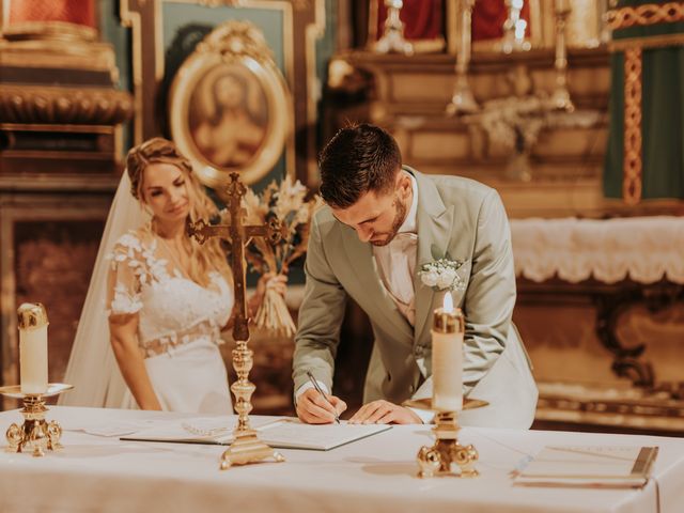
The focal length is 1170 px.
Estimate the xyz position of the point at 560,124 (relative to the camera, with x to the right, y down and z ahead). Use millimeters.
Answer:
(1484, -896, 7926)

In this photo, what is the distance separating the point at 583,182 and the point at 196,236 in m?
5.33

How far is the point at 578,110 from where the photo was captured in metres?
7.93

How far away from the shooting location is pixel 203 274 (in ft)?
14.0

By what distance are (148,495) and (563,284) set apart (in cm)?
472

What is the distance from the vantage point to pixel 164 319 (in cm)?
415

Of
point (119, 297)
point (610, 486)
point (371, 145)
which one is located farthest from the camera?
point (119, 297)

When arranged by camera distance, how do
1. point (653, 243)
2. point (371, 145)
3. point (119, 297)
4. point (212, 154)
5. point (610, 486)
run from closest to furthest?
point (610, 486)
point (371, 145)
point (119, 297)
point (653, 243)
point (212, 154)

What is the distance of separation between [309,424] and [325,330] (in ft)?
1.79

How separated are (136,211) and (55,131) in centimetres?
230

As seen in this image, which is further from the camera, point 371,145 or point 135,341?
point 135,341

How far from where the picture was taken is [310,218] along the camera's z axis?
174 inches

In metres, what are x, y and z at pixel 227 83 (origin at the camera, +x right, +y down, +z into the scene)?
(-0.78, -1.18, 7.96)

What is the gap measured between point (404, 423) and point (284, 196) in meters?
1.26

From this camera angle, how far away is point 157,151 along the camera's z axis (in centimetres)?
410

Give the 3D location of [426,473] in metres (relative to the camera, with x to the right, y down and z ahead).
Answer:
(0.17, 0.44, 2.38)

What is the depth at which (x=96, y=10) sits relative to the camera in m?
7.40

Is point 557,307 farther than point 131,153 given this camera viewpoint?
Yes

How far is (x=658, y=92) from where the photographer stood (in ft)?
23.1

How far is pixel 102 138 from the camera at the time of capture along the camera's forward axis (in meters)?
6.57

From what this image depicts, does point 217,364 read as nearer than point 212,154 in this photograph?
Yes

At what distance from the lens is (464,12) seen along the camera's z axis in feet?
25.7

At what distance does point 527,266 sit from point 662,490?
4.43 metres
